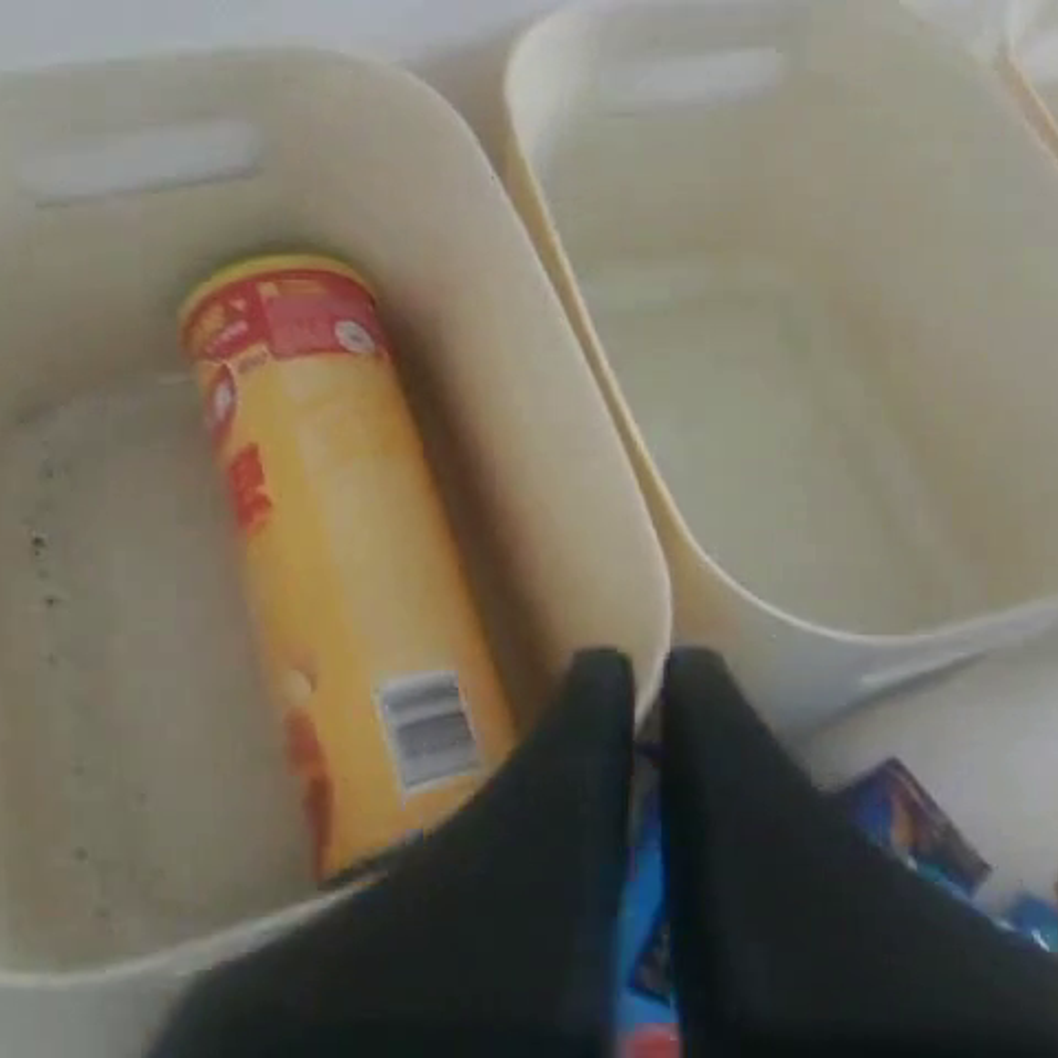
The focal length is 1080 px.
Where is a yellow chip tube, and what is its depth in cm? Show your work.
Location: (340, 554)
Opposite edges: (245, 580), (447, 526)
Span in pixels = √((447 − 245)² + (580 − 526)²) = 209 px
Physical span ≈ 6.4 cm
Distance = focal length × physical span / span in pixels = 1080 × 6.4 / 209 = 33.1 cm
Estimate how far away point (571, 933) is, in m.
0.063
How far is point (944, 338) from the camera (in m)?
0.416
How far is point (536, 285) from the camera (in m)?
0.306
